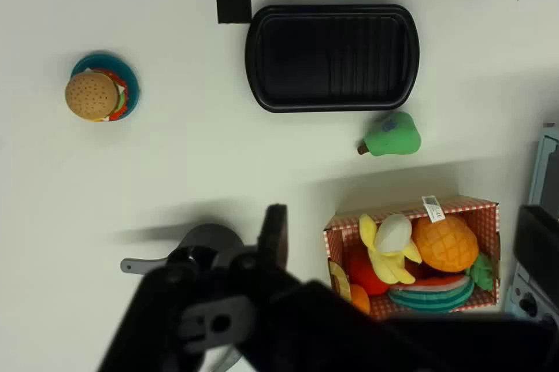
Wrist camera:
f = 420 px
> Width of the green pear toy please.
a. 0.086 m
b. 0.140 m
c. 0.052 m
a.
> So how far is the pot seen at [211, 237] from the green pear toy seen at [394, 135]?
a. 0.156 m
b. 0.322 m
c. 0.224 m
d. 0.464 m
b.
